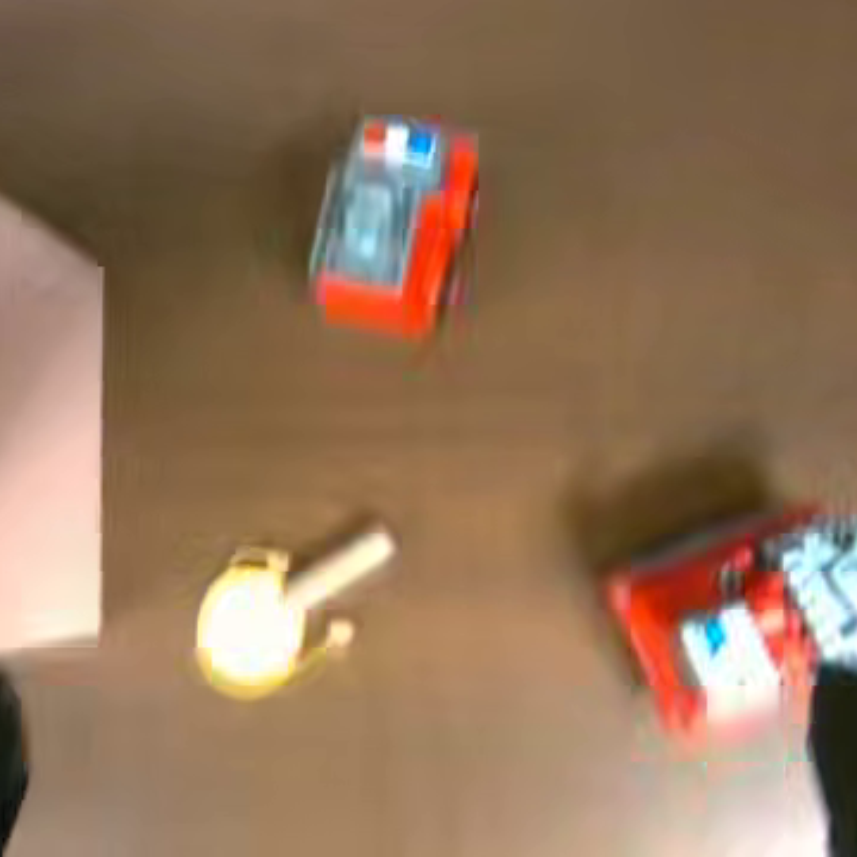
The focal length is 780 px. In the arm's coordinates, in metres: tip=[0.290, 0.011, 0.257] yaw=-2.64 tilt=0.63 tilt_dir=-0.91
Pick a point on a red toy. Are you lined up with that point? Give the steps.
Red toy: at (741, 632)
Going straight down, the gripper lands at: (463, 611)
Offset right in the picture ≈ 0.101 m
Offset up in the picture ≈ -0.004 m
Picture right, in the arm's axes = (cos(yaw), sin(yaw)) = (cos(-2.64), sin(-2.64)) = (-0.877, -0.481)
Picture up, in the arm's axes = (-sin(yaw), cos(yaw)) = (0.481, -0.877)
Move = offset right × picture right + offset up × picture up = 0.101 × (-0.877, -0.481) + (-0.004) × (0.481, -0.877) = (-0.091, -0.045) m
Goal = tip + move = (0.290, 0.011) + (-0.091, -0.045) = (0.199, -0.034) m
Distance to move = √((-0.091)² + (-0.045)²) = 0.102 m
Lined up (within 0.02 m)? 0.102 ≥ 0.02, so no
